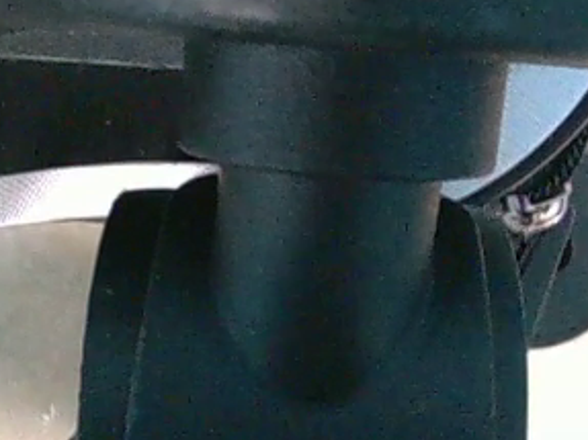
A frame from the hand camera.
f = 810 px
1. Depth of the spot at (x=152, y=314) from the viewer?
Roughly 6.7 cm.
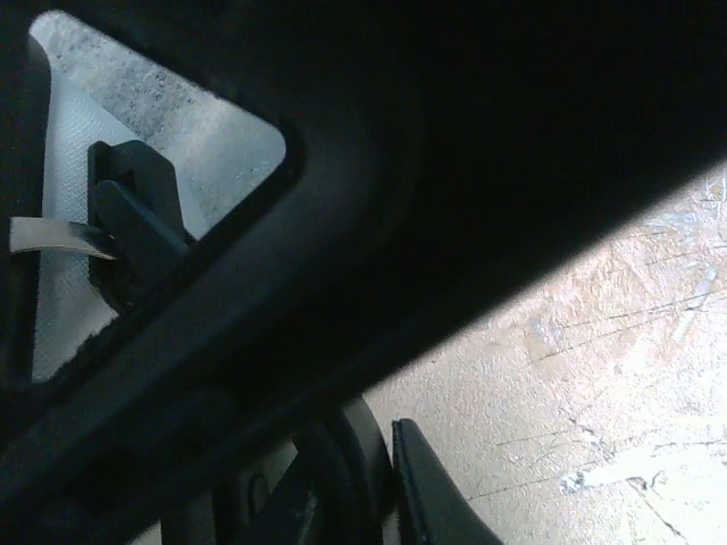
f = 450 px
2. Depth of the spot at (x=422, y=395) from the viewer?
Roughly 14.0 cm.
